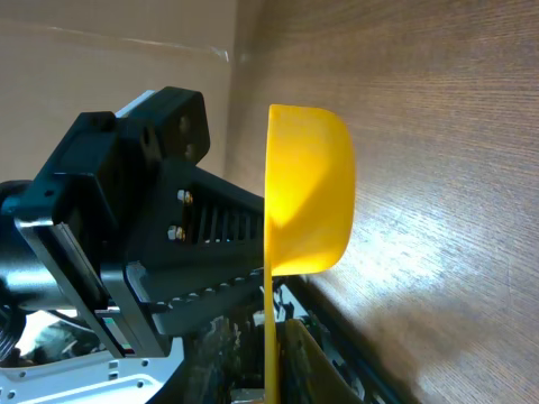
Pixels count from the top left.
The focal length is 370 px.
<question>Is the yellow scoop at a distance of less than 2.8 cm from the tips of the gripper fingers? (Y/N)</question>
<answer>N</answer>
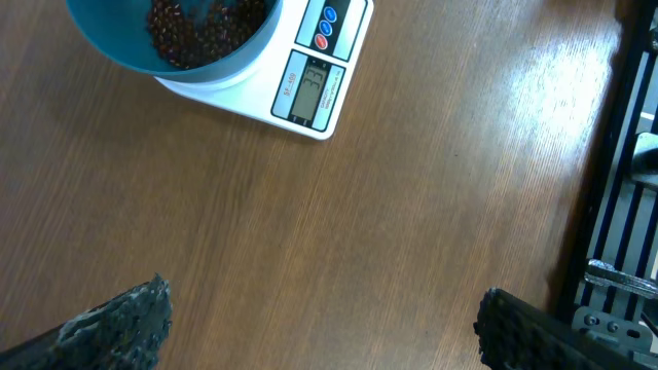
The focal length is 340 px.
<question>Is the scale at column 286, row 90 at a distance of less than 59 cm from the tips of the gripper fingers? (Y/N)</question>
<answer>Y</answer>
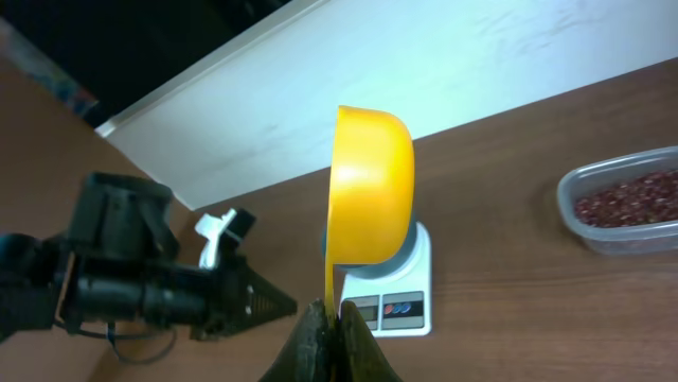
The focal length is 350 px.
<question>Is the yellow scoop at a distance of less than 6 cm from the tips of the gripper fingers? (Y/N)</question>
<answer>Y</answer>
